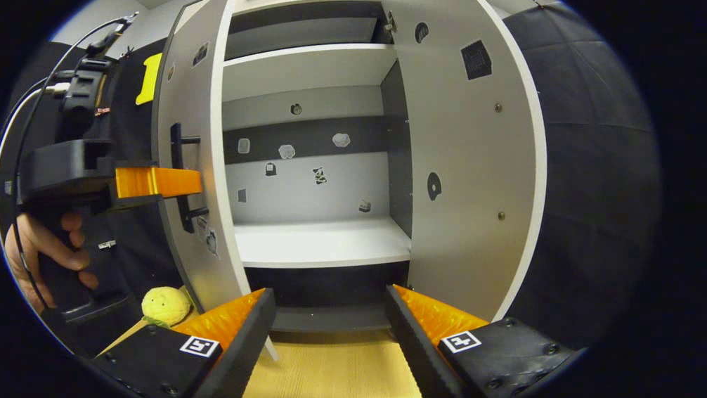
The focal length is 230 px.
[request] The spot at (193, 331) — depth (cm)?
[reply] 7.2
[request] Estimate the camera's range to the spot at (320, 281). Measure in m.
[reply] 0.638
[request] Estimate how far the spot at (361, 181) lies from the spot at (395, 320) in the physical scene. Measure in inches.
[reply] 21.0
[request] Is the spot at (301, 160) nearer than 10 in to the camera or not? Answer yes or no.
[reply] no
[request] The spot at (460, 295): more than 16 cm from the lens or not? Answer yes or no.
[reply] yes
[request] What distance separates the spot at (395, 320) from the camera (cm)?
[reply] 12.1
